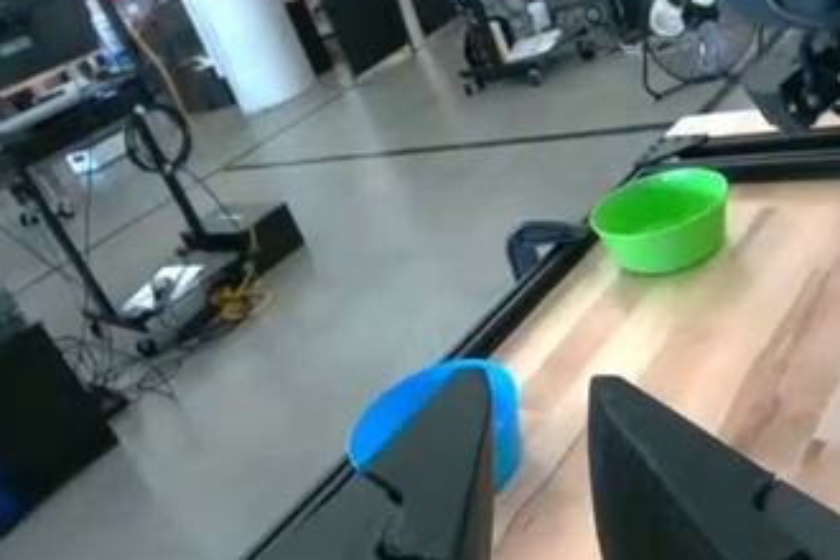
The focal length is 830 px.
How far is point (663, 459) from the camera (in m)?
0.080
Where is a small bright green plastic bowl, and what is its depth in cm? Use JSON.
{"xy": [652, 235], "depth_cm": 66.4}
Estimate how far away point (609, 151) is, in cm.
332.0
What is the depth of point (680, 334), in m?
0.602
